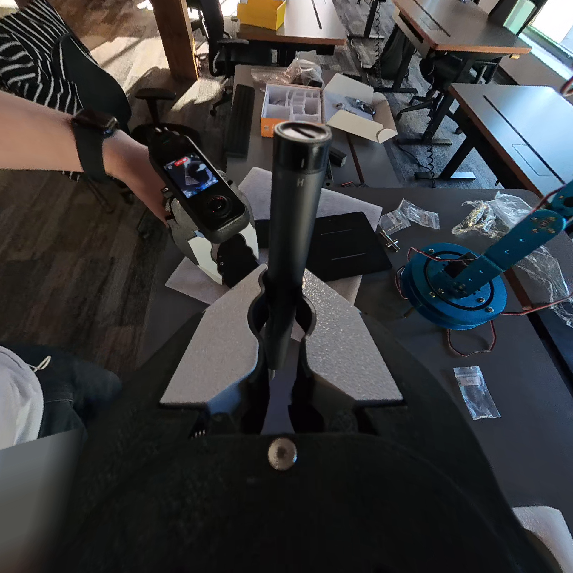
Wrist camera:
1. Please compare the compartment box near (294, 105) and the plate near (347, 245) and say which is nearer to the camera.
the plate
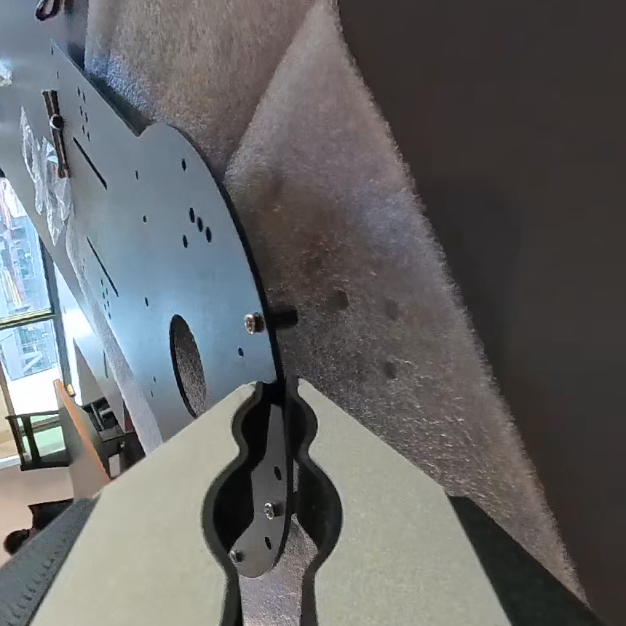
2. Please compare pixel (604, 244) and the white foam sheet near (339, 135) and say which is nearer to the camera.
pixel (604, 244)
